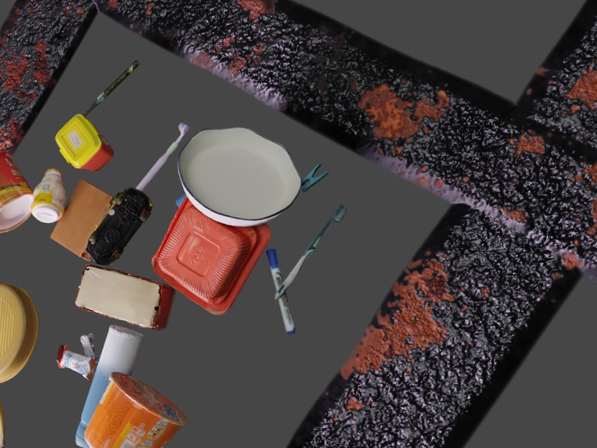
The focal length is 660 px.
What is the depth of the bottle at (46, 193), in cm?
127.0
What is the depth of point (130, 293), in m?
1.137
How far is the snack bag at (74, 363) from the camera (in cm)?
121.3
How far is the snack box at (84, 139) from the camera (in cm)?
125.3
